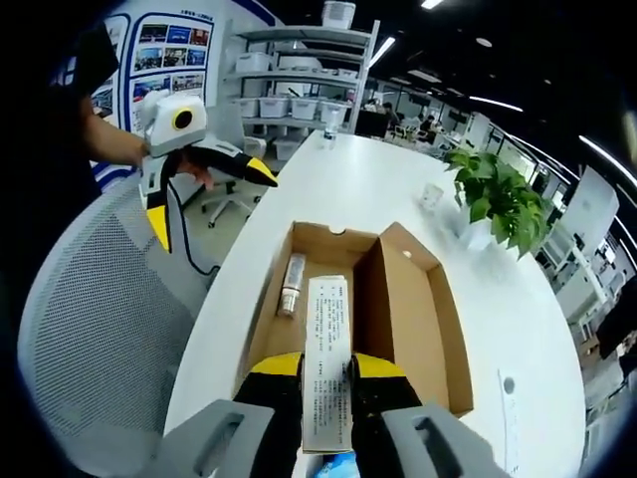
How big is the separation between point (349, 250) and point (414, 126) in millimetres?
5749

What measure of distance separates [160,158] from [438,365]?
1.588ft

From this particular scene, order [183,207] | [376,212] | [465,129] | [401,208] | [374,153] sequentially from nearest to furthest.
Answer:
[376,212] < [401,208] < [374,153] < [183,207] < [465,129]

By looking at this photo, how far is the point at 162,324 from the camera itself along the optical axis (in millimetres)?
231

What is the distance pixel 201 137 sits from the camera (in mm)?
199

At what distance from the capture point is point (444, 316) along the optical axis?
0.327 meters

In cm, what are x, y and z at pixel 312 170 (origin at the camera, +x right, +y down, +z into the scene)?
(-5.8, -31.9, 74.1)

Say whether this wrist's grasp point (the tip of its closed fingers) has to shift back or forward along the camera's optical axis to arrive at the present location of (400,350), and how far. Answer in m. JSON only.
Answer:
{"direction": "forward", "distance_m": 0.090}

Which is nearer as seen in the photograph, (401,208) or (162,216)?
(162,216)

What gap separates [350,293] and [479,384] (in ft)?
1.031

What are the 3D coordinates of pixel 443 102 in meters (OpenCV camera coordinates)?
(3.308, -4.406, 4.121)

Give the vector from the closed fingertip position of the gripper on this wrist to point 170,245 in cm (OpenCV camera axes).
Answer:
(-16.7, -6.6, 3.9)

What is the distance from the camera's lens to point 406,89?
4.182m

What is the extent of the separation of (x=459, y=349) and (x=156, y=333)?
0.467 metres

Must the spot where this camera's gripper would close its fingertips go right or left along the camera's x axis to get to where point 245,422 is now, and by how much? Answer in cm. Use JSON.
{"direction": "left", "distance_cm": 3.7}

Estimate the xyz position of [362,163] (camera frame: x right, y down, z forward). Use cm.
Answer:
(16.4, -42.9, 90.3)

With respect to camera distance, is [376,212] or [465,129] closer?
[376,212]

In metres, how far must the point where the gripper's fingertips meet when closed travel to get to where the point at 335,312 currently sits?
0.021

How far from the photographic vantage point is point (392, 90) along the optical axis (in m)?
4.287

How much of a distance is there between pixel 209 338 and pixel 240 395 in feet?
0.855

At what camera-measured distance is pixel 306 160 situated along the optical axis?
81.5 cm

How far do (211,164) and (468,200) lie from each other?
616 millimetres

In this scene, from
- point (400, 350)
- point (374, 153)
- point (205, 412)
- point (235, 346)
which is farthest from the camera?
point (374, 153)

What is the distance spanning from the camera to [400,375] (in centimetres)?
8.1

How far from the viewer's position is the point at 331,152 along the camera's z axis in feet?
3.109

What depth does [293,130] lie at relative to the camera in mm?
2817

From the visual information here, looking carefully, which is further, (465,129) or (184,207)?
(465,129)
